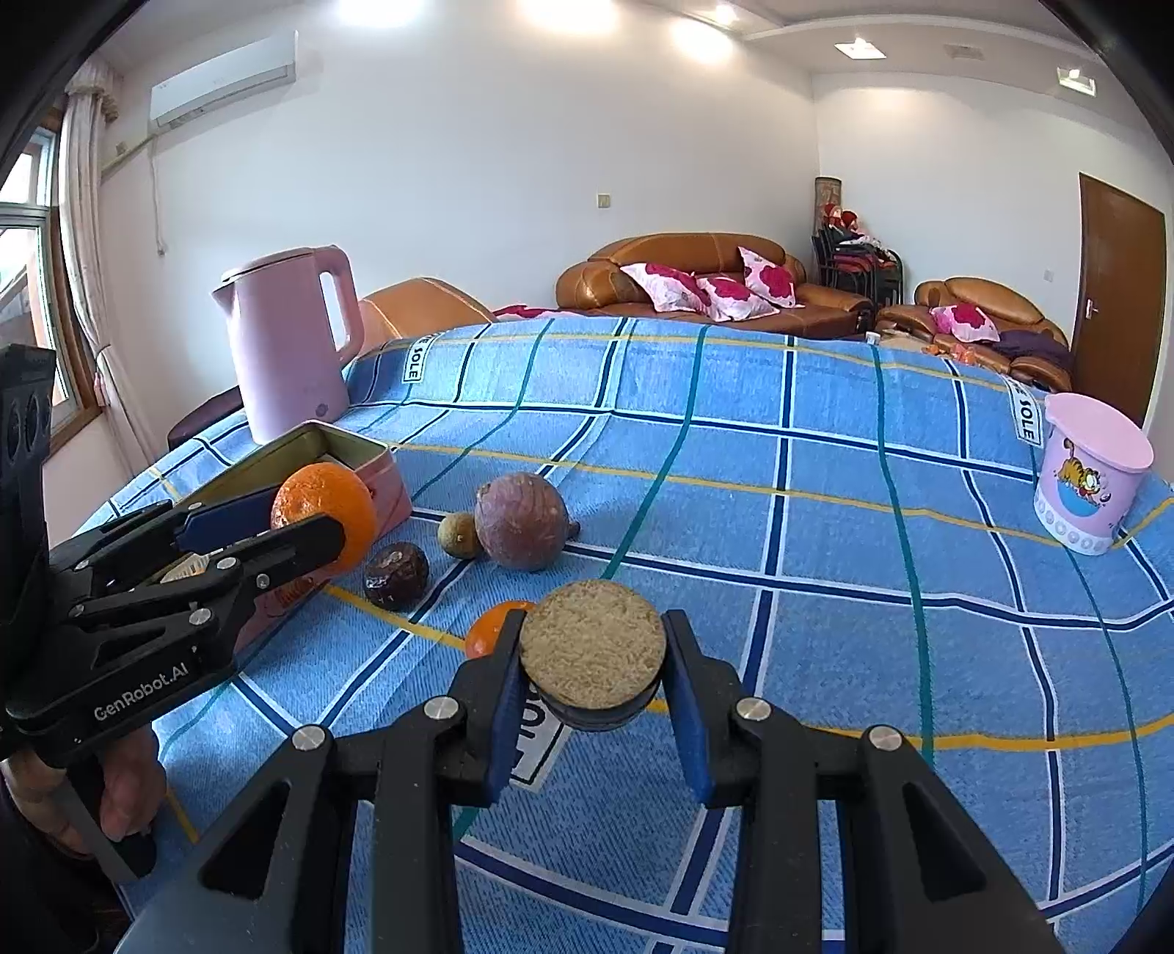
Question: Is the purple-brown round fruit at (519, 519)'s width under 8 cm? Write 1 for yes and 0 for no.
Answer: 1

Question: need distance the open tin at (382, 481) to the dark wrinkled fruit at (396, 575)
In cm, please.
Answer: 7.8 cm

Question: From this vantage point, how far off is the dark wrinkled fruit at (396, 575)? In cm, please.
Answer: 20.4 cm

Question: Which has the lower depth value, the pink kettle or the small greenish fruit at (458, 533)?
Answer: the small greenish fruit

Question: What's nearer the camera in this picture, the open tin or the purple-brown round fruit at (519, 519)?
Answer: the purple-brown round fruit

